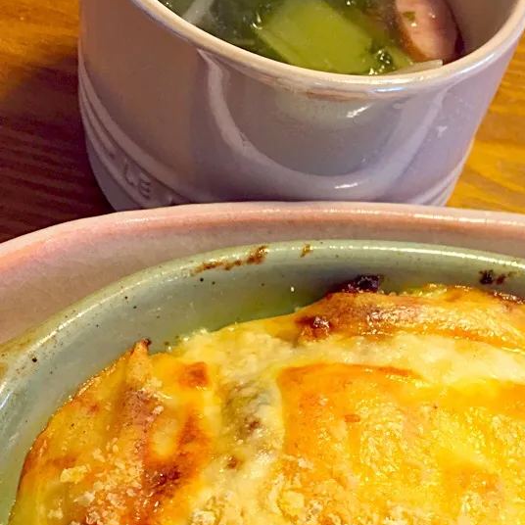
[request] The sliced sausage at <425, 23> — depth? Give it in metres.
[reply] 0.269 m.
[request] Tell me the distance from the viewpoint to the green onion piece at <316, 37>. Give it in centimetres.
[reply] 25.5 cm.
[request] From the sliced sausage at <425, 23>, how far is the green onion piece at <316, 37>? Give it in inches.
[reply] 1.1 in.
